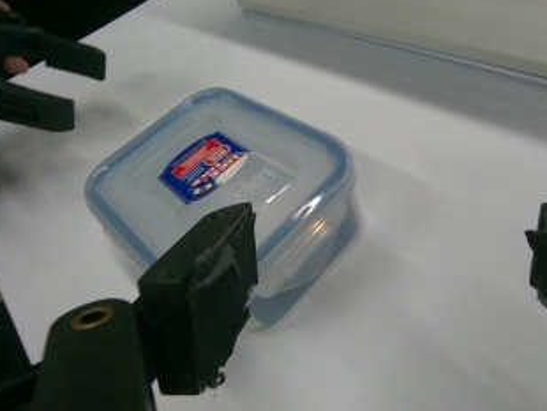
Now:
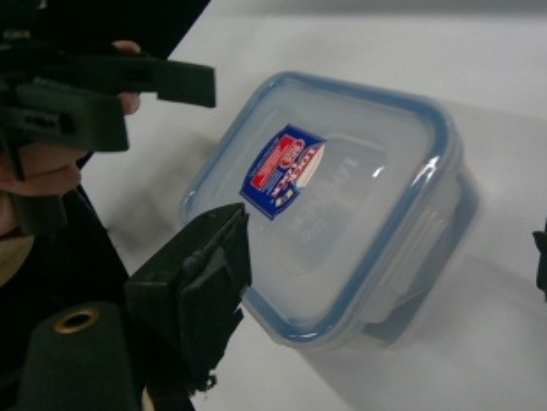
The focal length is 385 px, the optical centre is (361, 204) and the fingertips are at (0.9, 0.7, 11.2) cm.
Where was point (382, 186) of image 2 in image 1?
[288, 195]
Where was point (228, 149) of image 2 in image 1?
[153, 138]
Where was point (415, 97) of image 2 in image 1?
[327, 135]
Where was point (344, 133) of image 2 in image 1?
[266, 149]
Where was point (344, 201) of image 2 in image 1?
[256, 201]
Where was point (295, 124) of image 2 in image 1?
[224, 132]
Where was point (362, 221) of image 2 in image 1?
[267, 218]
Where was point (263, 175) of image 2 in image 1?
[186, 167]
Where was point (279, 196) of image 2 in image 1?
[198, 187]
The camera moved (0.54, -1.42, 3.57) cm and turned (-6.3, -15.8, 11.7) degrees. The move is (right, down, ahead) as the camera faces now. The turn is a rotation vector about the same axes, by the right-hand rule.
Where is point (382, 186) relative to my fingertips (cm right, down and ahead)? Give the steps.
In image 1: (288, 195)
Lens distortion: small
Without the rotation = (288, 195) rotated by (6.3, 15.8, -11.7) degrees = (390, 157)
Shift in y = 157 - 186 = -29 px
Pixels from centre = 157 - 204 = -47 px
Depth = (focal length × move down - pixels from centre × move ahead) / shift = (385 × (-1.42) - (-47) × 3.57) / (-29) = (-546.7 - (-167.79)) / (-29) = -378.91 / (-29) = 13.1 cm
Right of the camera = (x - centre x) × depth / focal length = (382 - 361) × 13.1 / 385 = 0.7 cm
Down from the camera = (y - centre y) × depth / focal length = (186 - 204) × 13.1 / 385 = -0.6 cm
Offset = (right, down, depth) - fingertips = (0.7, -0.6, 13.1) - (0.9, 0.7, 11.2) = (-0.2, -1.3, 1.9) cm
If I closed now, would that point be between the fingertips? no
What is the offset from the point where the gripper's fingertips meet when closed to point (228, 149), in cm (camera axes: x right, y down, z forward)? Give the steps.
In image 1: (153, 138)
Lens distortion: small
Without the rotation = (153, 138) rotated by (6.3, 15.8, -11.7) degrees = (260, 133)
Shift in x = 260 - 228 = 32 px
Pixels from centre = 260 - 361 = -101 px
Depth = (focal length × move right - pixels from centre × move ahead) / shift = (385 × 0.54 - (-101) × 3.57) / 32 = (207.9 - (-360.57)) / 32 = 568.47 / 32 = 17.8 cm
Right of the camera = (x - centre x) × depth / focal length = (228 - 361) × 17.8 / 385 = -6.1 cm
Down from the camera = (y - centre y) × depth / focal length = (149 - 204) × 17.8 / 385 = -2.5 cm
Offset = (right, down, depth) - fingertips = (-6.1, -2.5, 17.8) - (0.9, 0.7, 11.2) = (-7.0, -3.2, 6.6) cm
If I closed now, would that point be between the fingertips? no
